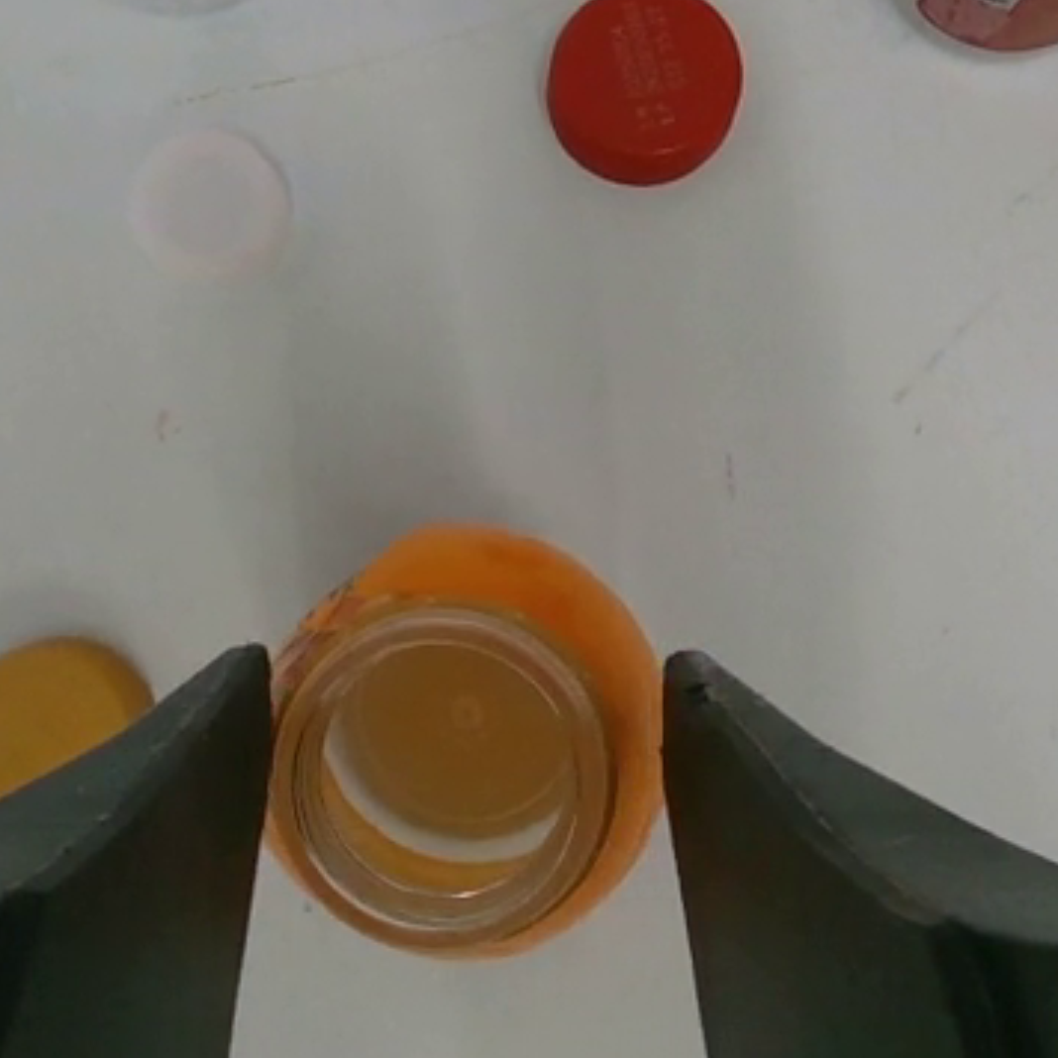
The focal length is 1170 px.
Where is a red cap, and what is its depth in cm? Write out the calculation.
Position in the image: (643, 81)
Endpoints: (545, 84), (741, 84)
Apparent span = 741 - 545 = 196 px
True span ≈ 4.0 cm
Depth = focal length × true span / apparent span = 1170 × 4.0 / 196 = 23.9 cm
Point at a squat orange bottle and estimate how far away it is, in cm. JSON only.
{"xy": [456, 774], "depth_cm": 14.5}
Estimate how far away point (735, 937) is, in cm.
10.9
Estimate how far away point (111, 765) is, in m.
0.104
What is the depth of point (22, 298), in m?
0.249
